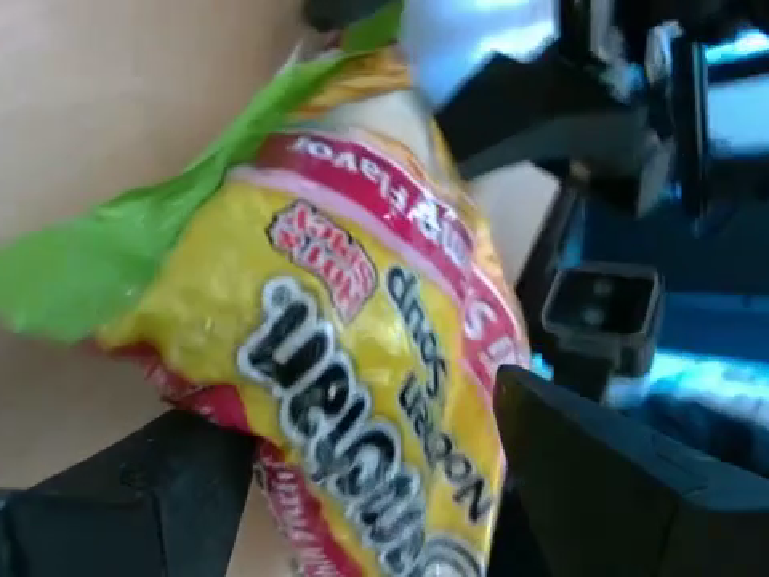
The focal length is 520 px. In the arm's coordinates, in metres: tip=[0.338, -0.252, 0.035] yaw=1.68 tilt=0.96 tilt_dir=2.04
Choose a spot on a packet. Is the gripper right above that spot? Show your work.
Packet: pixel (350, 391)
Where the gripper would land: (376, 384)
Gap right in the picture ≈ -0.025 m
Gap up in the picture ≈ 0.005 m
Picture right, in the arm's axes = (cos(yaw), sin(yaw)) = (cos(1.68), sin(1.68)) = (-0.109, 0.994)
Picture up, in the arm's axes = (-sin(yaw), cos(yaw)) = (-0.994, -0.109)
Move = gap right × picture right + gap up × picture up = -0.025 × (-0.109, 0.994) + 0.005 × (-0.994, -0.109) = (-0.002, -0.025) m
Goal = tip + move = (0.338, -0.252) + (-0.002, -0.025) = (0.336, -0.277) m
Distance to move = √((-0.002)² + (-0.025)²) = 0.025 m
Lined up (within 0.02 m)? 0.025 ≥ 0.02, so no
